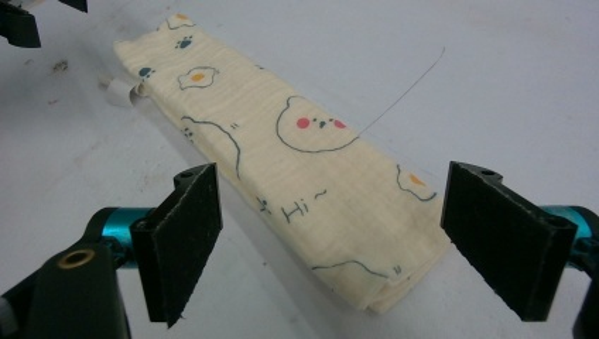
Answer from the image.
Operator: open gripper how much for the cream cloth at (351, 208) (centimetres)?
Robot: 6.9
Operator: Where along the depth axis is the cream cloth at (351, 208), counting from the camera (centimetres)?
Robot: 15.3
